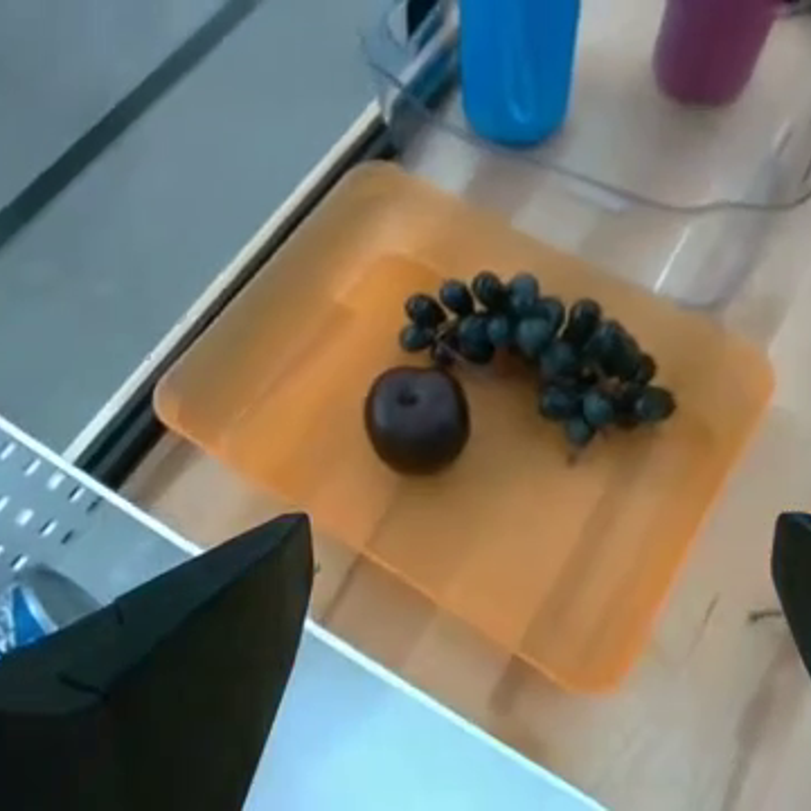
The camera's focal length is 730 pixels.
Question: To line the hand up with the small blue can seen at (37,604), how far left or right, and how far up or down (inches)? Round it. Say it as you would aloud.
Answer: Left seven inches and down five inches.

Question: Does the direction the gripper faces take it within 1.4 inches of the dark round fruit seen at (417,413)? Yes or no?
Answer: No.

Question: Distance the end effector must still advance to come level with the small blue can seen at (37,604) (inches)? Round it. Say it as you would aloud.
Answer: Six inches.

